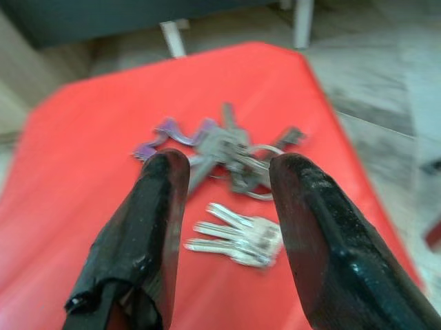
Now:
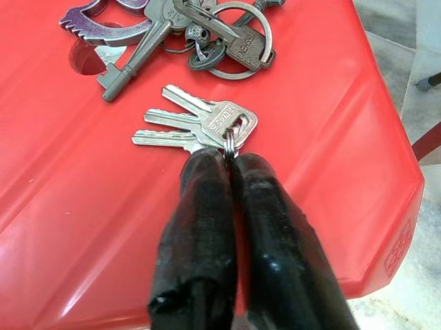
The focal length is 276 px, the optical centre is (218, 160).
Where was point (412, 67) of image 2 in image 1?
[415, 152]
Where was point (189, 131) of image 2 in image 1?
[232, 241]
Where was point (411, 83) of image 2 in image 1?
[417, 167]
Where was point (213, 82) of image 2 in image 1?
[248, 201]
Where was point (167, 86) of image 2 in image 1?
[213, 204]
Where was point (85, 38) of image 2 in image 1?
hidden
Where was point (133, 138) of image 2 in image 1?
[190, 246]
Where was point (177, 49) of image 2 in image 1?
[220, 175]
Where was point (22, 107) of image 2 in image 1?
[104, 218]
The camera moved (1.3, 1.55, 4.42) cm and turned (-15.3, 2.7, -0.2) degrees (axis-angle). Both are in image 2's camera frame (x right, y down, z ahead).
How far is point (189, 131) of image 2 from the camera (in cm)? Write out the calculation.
Same point in image 1: (232, 241)
Lens distortion: small
With the camera's turn undone = (232, 241) rotated by (15.3, -2.7, 0.2) degrees = (218, 165)
Disparity in y = 165 - 131 = 34 px
Pixels from centre = 165 - 160 = 5 px
Depth = (focal length * move down - pixels from centre * move ahead) / disparity = (276 * 1.55 - 5 * 4.42) / 34 = (427.8 - 22.1) / 34 = 405.7 / 34 = 11.9 cm
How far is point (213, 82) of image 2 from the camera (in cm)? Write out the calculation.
Same point in image 1: (248, 201)
Lens distortion: small
With the camera's turn undone = (248, 201) rotated by (15.3, -2.7, 0.2) degrees = (235, 127)
Disparity in y = 127 - 82 = 45 px
Pixels from centre = 127 - 160 = -33 px
Depth = (focal length * move down - pixels from centre * move ahead) / disparity = (276 * 1.55 - (-33) * 4.42) / 45 = (427.8 - (-145.86)) / 45 = 573.66 / 45 = 12.7 cm
